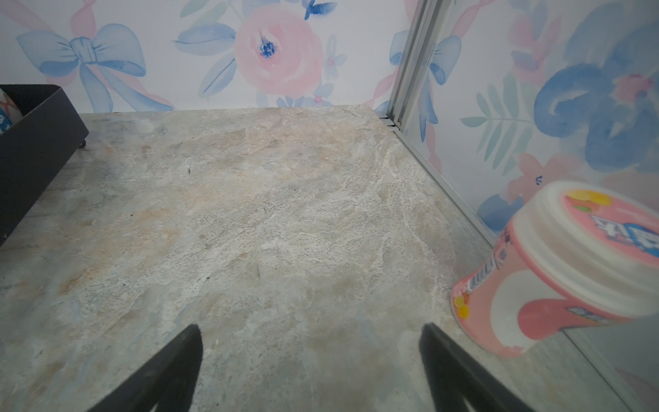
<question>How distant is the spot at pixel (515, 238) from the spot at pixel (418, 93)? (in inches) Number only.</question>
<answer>14.9</answer>
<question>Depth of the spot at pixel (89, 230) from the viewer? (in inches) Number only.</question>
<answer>8.6</answer>
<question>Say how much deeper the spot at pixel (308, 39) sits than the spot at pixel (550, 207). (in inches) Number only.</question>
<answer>9.9</answer>
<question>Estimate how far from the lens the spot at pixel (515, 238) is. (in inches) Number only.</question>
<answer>5.3</answer>
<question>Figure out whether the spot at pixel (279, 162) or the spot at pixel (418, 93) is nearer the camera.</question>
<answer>spot at pixel (279, 162)</answer>
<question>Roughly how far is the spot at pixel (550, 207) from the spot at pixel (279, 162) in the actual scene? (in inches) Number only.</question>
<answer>10.2</answer>
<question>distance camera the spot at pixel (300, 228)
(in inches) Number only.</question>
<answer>9.3</answer>
